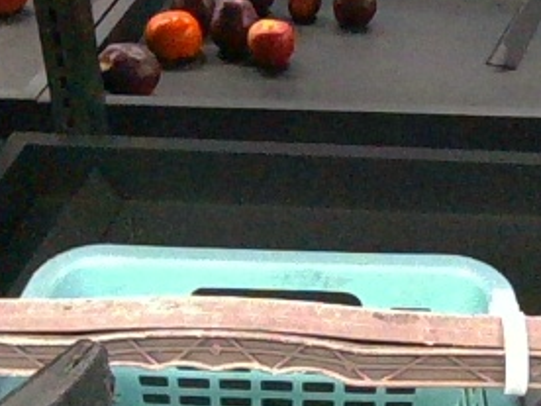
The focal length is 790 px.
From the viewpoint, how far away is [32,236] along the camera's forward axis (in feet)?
2.79

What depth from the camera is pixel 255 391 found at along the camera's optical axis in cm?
53.4

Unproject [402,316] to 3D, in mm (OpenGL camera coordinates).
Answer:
(47, -40, -274)

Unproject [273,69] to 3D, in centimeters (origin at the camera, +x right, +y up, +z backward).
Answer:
(0.7, 21.8, -128.8)

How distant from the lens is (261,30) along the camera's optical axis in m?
1.27

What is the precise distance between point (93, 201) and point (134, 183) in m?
0.05

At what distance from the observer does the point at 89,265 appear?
0.50 meters

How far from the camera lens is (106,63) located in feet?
3.63

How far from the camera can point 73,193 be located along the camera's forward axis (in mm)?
907

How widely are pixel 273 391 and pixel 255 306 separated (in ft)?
0.86

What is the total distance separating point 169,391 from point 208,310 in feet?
0.88

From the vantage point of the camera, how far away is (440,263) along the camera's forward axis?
0.49 meters

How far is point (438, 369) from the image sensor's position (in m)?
0.27

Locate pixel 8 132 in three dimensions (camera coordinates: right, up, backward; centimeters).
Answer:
(-31.5, 8.6, -98.6)

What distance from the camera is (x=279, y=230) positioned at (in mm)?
869
